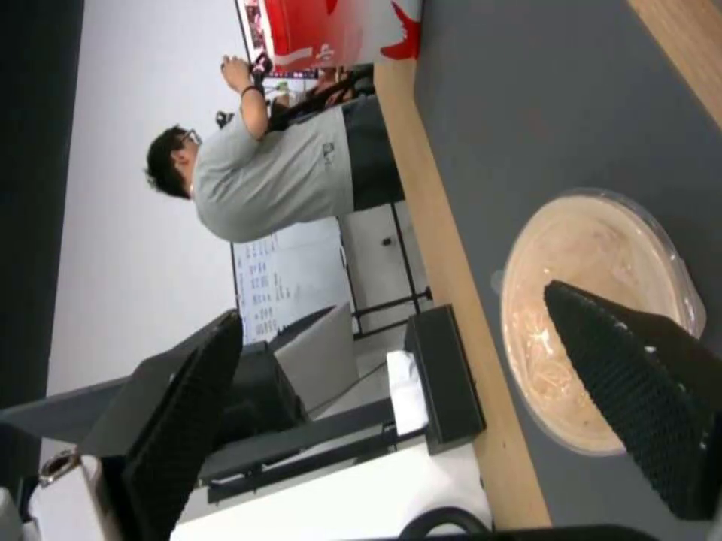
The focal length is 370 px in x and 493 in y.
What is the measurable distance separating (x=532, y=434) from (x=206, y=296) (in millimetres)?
3126

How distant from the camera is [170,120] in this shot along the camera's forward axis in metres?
3.71

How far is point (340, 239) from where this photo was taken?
3.25 metres

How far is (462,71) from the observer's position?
0.56m

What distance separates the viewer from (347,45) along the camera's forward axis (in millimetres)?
619

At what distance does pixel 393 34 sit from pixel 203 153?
99.5cm

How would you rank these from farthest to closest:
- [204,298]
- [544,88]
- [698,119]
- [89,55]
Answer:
[89,55]
[204,298]
[544,88]
[698,119]

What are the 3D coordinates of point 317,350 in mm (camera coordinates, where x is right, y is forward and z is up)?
(-219, 1918, -284)

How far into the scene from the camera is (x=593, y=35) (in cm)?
31.1

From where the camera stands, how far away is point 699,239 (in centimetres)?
25.3

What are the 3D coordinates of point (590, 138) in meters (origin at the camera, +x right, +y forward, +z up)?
(0.213, 0.333, 0.098)

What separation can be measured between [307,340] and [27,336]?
2.64 m

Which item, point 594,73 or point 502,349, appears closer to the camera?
point 594,73

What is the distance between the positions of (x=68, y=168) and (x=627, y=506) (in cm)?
450.4

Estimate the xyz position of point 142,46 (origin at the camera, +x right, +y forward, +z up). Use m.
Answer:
(-2.389, 3.971, 1.922)

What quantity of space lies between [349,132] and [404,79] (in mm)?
587

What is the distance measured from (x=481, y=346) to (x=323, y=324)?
1.30 m

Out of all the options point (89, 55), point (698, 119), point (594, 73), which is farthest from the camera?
point (89, 55)

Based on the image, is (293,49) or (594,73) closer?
(594,73)

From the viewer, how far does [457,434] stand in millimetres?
671

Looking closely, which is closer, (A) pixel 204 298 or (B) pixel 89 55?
(A) pixel 204 298

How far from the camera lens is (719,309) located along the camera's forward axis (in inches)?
9.80

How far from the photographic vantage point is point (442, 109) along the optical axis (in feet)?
2.17
